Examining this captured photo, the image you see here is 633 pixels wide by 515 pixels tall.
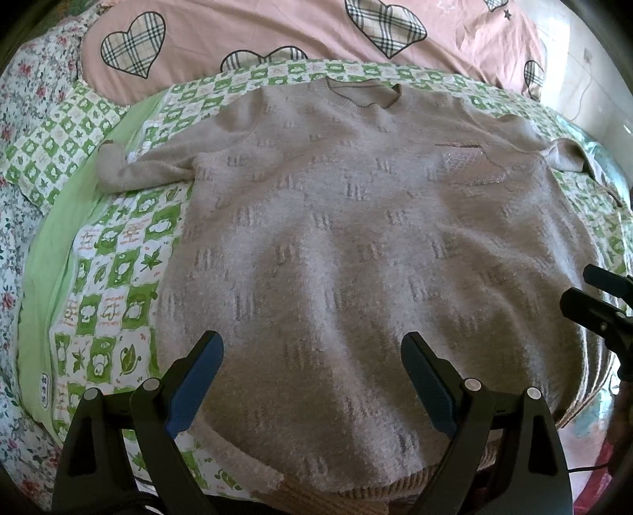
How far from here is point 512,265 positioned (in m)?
0.154

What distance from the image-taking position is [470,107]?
307 millimetres

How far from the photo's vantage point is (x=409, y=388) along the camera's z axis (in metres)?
0.129

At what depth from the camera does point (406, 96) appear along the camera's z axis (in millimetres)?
320

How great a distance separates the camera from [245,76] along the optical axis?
1.292 feet

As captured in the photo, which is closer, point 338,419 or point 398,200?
point 338,419

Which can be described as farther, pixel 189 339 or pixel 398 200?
pixel 398 200

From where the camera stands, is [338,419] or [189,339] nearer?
[338,419]

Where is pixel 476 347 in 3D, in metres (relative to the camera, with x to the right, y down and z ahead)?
(0.114, 0.055, 0.135)

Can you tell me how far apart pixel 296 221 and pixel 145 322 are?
0.505ft

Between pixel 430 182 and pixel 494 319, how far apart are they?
0.534 feet

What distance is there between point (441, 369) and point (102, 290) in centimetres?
28.6

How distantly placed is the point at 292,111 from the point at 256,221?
220 millimetres

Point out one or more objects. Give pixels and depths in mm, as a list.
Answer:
- green checked quilt [115, 254]: 208 mm
- sweater [356, 246]: 187 mm

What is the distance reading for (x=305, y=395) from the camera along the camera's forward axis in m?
0.130

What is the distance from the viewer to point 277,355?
14.2 cm

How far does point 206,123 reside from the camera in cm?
31.1

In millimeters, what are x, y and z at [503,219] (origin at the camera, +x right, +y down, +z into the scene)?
(191, -47, 188)
